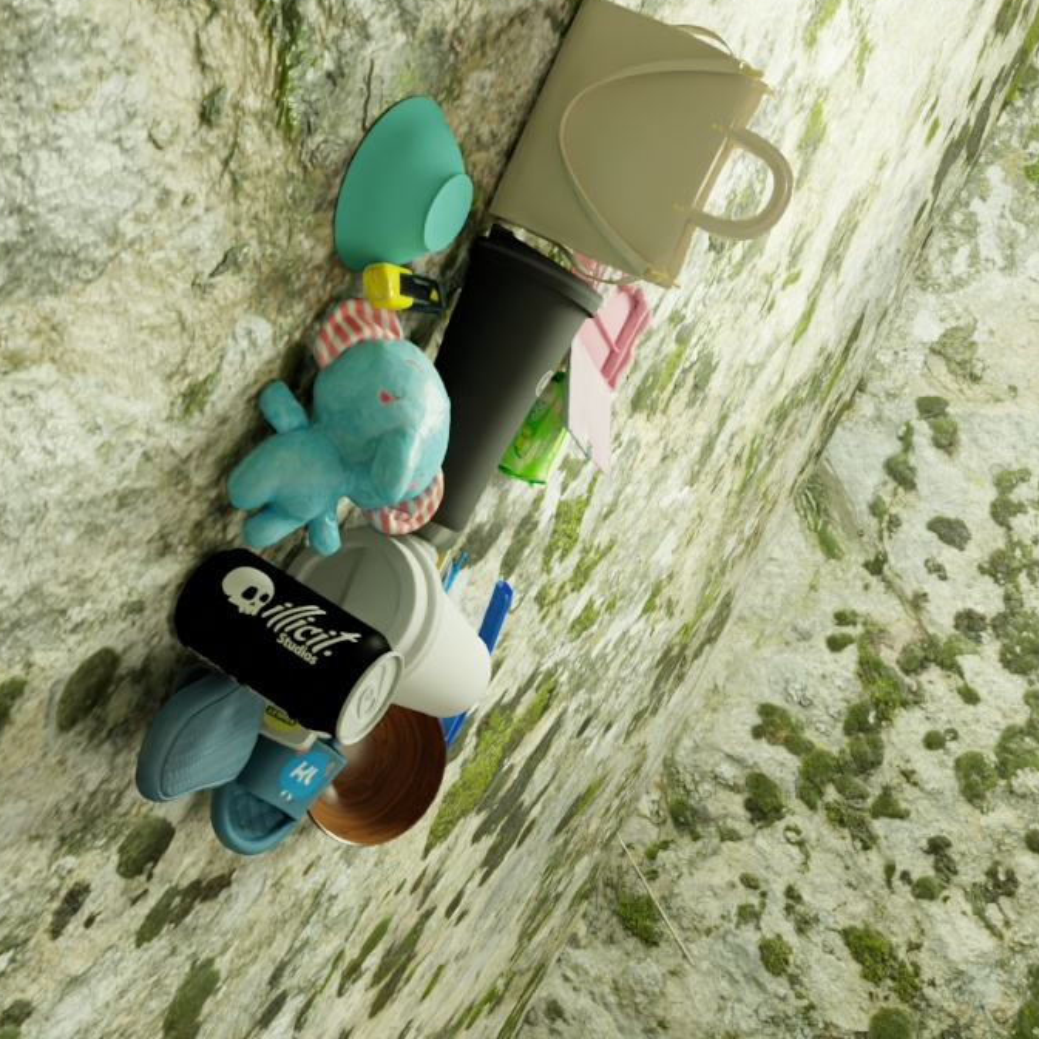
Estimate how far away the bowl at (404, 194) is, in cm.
92.2
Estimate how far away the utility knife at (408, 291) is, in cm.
97.9
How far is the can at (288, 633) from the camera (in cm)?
95.8
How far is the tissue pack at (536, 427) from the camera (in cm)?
135.7
